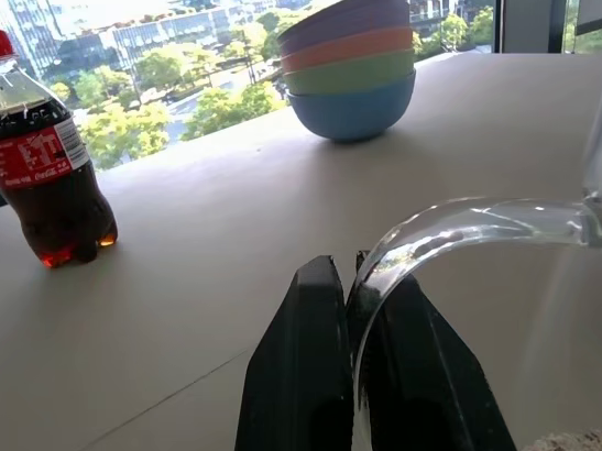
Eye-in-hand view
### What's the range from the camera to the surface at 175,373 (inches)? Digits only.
7.7

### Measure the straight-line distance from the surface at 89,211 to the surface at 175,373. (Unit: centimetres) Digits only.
17.1

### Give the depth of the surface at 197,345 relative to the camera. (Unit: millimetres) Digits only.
209

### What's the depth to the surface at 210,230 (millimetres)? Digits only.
322

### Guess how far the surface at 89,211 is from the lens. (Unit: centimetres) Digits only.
31.4

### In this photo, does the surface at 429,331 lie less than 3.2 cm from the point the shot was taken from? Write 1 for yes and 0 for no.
0

